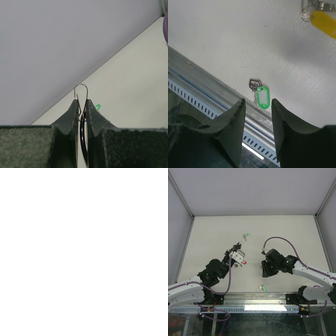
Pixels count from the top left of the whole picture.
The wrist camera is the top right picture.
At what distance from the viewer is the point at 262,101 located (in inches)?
10.10

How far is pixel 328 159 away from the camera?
0.034m

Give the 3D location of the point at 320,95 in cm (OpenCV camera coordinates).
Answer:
(10.7, 1.7, 20.6)

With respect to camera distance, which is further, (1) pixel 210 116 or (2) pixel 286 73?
(1) pixel 210 116

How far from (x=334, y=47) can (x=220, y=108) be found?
25.8cm

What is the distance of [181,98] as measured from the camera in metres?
0.369

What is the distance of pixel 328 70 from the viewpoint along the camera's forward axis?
186 millimetres

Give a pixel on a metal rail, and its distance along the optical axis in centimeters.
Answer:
[200, 101], 34.0 centimeters

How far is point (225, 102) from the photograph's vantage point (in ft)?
1.005

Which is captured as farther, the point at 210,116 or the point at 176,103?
the point at 176,103

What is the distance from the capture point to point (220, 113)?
329mm

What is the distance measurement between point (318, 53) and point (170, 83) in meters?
0.352

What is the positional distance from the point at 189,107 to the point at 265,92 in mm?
236

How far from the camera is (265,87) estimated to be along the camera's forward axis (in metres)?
0.242

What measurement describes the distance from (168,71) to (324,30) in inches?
13.64

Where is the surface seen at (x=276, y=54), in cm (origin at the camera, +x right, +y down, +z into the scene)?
(3.8, -4.5, 20.9)

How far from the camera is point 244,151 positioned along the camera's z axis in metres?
0.354

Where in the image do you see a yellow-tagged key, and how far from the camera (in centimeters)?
[327,22], 15.5 centimeters

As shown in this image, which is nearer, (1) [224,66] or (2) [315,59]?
(2) [315,59]

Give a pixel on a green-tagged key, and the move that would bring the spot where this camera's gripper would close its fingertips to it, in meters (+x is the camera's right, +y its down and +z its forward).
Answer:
[261, 95], offset (0.010, 0.002, 0.102)
